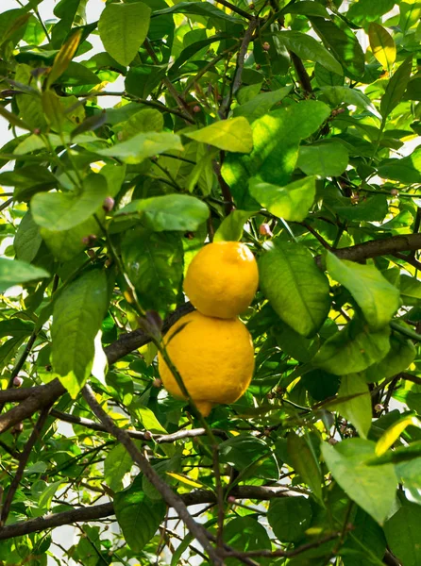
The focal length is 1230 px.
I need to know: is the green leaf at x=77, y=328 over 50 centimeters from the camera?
yes

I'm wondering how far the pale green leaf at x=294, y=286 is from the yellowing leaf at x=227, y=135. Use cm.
13.0

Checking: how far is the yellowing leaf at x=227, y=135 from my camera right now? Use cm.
89.6

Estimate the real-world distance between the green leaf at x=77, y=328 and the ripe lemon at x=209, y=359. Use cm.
11.4

